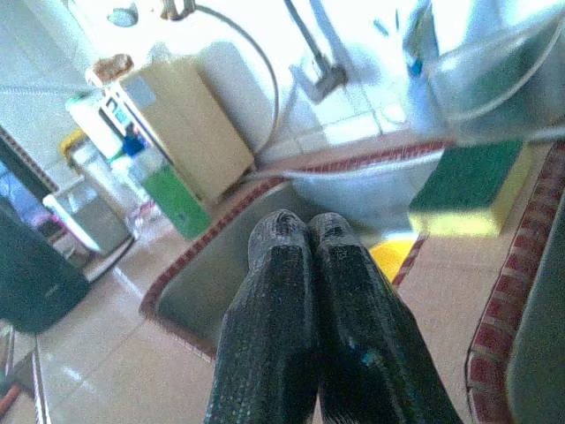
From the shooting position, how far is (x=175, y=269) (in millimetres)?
575

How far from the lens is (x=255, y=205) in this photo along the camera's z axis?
2.160 ft

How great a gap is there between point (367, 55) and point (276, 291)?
0.49m

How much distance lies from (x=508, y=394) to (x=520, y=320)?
46 mm

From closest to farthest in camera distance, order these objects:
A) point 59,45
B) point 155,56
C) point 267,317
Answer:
point 267,317, point 155,56, point 59,45

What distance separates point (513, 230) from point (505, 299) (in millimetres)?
58

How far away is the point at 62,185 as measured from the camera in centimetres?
109.5

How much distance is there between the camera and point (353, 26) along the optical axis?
1.539 ft

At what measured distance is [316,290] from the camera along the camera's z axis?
0.07 m

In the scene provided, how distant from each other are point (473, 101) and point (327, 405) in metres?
0.33

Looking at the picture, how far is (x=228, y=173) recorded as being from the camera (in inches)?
28.21

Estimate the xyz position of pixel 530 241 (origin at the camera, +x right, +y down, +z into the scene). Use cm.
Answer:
(16.5, 2.2, 23.5)

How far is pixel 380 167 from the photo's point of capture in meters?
0.47

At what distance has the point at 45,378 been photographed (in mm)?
480

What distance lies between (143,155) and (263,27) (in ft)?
0.93

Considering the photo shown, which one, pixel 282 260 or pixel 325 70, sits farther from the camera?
pixel 325 70

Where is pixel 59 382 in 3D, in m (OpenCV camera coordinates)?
(-0.280, 0.220, 0.445)

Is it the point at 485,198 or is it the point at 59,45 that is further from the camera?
the point at 59,45

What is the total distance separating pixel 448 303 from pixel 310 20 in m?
0.43

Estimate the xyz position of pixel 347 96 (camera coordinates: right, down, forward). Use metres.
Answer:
(0.101, -0.172, 0.548)

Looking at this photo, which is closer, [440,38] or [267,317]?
[267,317]

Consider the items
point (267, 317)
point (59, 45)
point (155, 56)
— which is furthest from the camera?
point (59, 45)

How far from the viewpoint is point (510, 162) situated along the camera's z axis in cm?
27.3
